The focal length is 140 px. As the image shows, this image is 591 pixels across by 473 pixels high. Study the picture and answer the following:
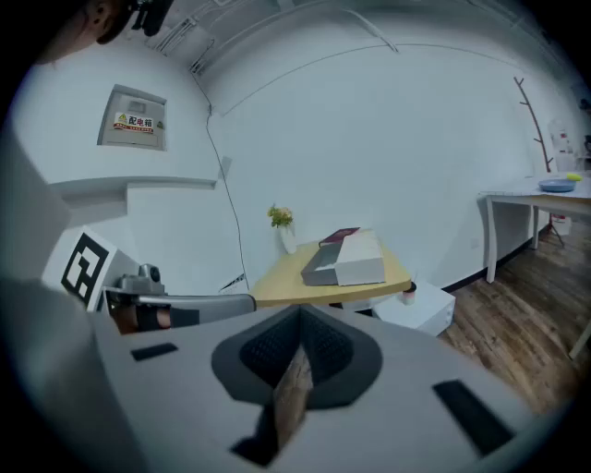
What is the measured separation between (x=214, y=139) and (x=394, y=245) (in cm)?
171.4

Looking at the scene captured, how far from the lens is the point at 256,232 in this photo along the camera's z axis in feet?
3.658

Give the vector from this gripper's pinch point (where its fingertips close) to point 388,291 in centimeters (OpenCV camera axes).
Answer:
(25.6, 10.2, 22.1)

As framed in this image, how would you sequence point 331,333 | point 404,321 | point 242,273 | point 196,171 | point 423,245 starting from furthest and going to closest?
point 242,273, point 196,171, point 423,245, point 404,321, point 331,333

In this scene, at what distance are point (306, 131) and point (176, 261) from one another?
3.889 ft

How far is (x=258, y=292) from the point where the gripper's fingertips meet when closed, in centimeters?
49.3

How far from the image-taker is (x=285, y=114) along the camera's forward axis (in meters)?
0.853

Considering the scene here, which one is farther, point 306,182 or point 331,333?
point 306,182

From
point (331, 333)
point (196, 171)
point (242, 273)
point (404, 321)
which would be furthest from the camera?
point (242, 273)

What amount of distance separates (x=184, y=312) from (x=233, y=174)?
1262mm

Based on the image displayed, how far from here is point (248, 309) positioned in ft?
0.377

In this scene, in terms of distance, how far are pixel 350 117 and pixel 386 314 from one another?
126.9 centimetres

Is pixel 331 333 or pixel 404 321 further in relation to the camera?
pixel 404 321

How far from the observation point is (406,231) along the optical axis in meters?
0.762

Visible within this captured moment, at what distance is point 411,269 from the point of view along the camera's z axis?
792mm

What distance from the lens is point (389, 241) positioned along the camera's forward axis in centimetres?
81.4

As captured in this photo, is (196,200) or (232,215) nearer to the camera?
(196,200)

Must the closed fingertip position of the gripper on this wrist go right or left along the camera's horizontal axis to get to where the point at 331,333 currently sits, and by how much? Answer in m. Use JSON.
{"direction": "right", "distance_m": 0.027}

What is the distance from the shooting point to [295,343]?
94 millimetres

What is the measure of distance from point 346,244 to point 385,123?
0.853 metres

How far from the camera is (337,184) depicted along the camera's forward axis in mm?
852

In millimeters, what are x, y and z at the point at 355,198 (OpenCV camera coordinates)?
(372, -235, 832)

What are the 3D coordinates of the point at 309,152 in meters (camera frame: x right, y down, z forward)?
(0.085, -0.559, 0.865)

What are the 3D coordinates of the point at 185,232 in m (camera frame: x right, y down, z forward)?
(-0.725, -0.018, 0.759)

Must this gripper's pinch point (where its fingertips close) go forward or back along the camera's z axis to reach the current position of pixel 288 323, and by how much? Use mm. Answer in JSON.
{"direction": "back", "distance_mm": 18}

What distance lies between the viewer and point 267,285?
0.567 meters

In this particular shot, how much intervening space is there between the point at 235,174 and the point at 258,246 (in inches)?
25.55
